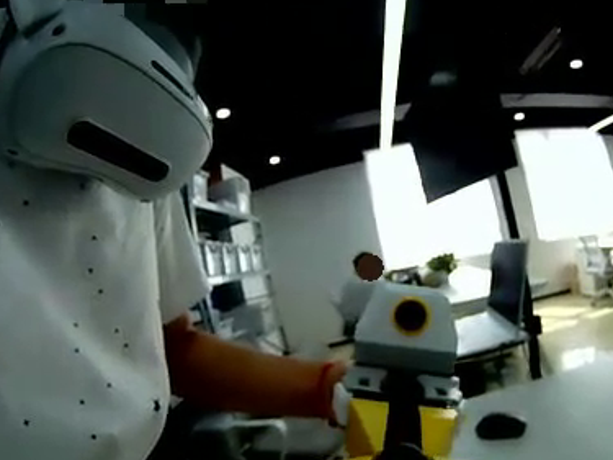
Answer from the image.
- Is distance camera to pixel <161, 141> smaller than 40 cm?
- Yes
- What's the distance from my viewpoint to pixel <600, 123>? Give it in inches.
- 146.6 in
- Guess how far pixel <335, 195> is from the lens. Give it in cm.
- 453.5 cm
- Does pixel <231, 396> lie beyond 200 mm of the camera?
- Yes
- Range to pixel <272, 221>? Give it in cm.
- 468.8 cm
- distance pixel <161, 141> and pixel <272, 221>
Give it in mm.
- 4534 mm
